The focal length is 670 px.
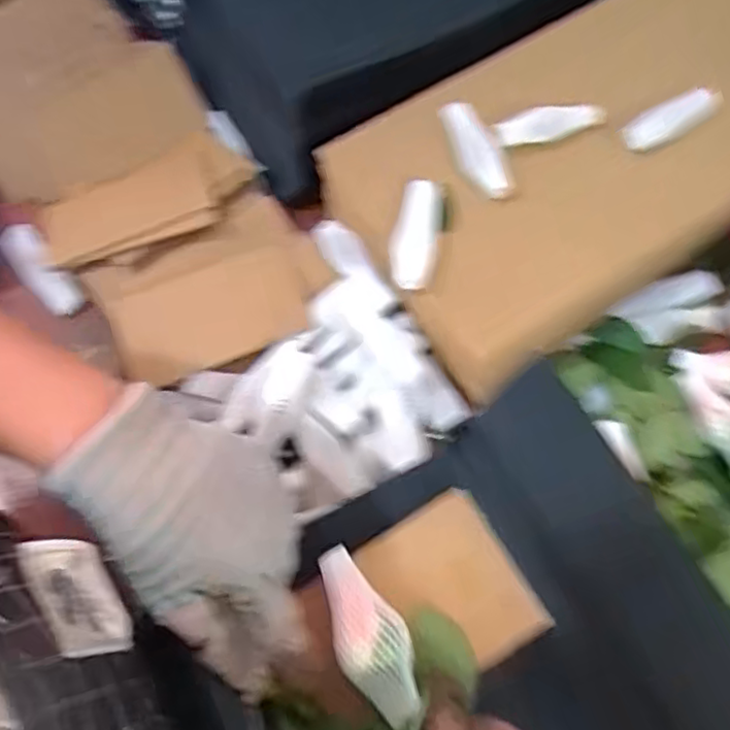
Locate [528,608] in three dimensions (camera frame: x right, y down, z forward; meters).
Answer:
(0.083, 0.123, 0.344)

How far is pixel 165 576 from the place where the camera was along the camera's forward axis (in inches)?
11.04

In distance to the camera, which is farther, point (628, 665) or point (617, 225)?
point (617, 225)

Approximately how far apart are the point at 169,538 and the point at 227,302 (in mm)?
268

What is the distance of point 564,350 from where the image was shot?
519mm

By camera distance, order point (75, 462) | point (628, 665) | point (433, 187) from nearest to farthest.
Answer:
point (75, 462)
point (628, 665)
point (433, 187)

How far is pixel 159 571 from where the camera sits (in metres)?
0.28

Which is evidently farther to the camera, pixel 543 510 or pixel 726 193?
pixel 726 193

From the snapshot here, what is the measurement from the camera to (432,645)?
34.0 cm

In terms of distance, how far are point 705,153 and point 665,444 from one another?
226 mm

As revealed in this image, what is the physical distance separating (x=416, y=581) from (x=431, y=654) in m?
0.04

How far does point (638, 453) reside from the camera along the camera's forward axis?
1.543 ft

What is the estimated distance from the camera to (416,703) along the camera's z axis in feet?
1.00

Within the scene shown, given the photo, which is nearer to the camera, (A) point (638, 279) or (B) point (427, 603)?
(B) point (427, 603)

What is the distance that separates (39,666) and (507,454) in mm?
211

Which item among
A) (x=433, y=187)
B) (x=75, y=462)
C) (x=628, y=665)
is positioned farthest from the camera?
(x=433, y=187)

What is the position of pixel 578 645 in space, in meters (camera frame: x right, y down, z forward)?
(0.108, 0.141, 0.342)

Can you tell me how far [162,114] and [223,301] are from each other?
190 mm

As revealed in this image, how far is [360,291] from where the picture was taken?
52.2 cm

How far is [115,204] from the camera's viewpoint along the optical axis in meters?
0.56

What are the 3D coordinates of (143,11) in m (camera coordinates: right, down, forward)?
(-0.205, -0.328, 0.616)

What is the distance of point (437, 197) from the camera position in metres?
0.48

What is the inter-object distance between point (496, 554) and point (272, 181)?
358 mm
